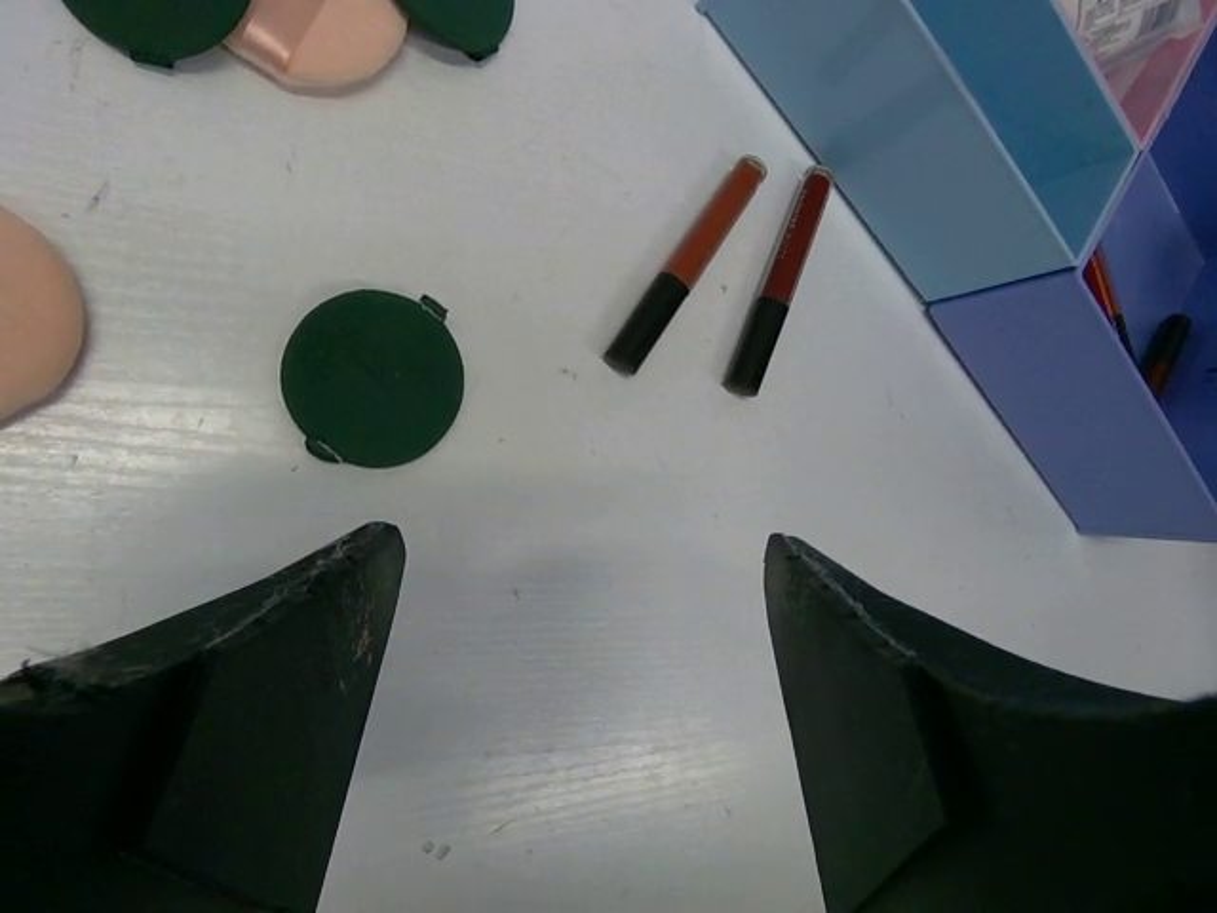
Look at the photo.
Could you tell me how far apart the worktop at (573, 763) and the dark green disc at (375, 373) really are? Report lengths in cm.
14.6 cm
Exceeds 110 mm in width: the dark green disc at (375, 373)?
no
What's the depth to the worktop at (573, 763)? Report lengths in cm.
25.6 cm
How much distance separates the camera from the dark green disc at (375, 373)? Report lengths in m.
0.222 m
